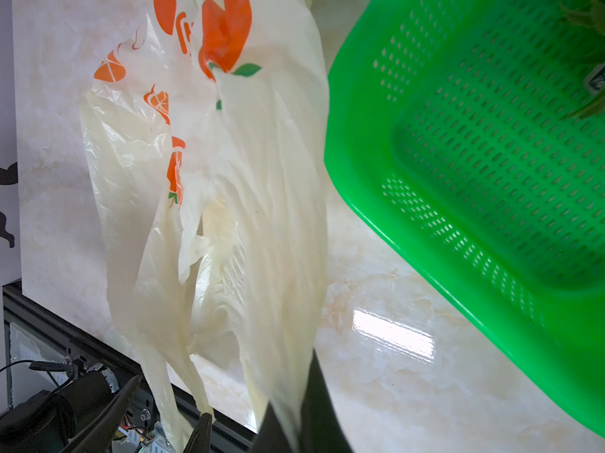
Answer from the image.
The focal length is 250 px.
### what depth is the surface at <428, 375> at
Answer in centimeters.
25.2 cm

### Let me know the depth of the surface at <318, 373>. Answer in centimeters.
7.9 cm

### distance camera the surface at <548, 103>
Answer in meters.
0.189 m

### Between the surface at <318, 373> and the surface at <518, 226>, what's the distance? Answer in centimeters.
21.5 cm

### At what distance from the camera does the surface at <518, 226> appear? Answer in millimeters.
207 mm

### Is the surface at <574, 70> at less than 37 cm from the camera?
yes

